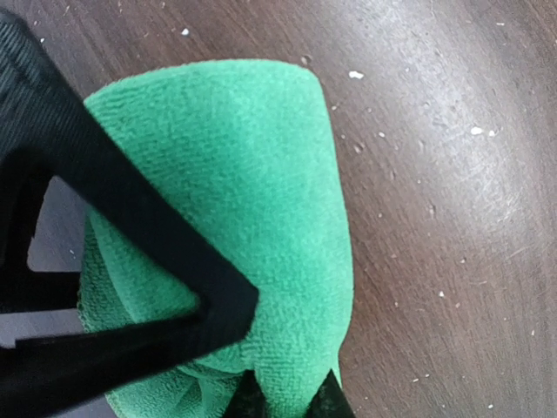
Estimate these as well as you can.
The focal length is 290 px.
point 519,228 observed depth: 9.5 centimeters.
camera-nearest of point 359,325 and point 315,337: Point 315,337.
point 182,152 vs point 457,338 farther: Point 457,338.
point 496,201 distance to camera: 9.5 centimeters.
point 492,266 depth from viewpoint: 9.9 centimeters.
measured distance point 315,337 to point 182,152: 5.9 centimeters.
3D distance between point 359,325 and point 457,338: 4.7 centimeters.
